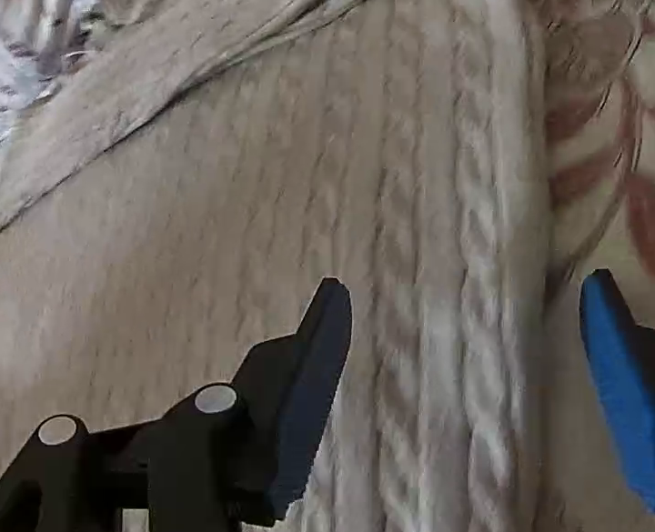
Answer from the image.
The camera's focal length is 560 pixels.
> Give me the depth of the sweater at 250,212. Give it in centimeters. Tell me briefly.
19.3 cm, roughly.
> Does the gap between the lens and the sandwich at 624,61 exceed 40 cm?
The camera can't see the sandwich from here.
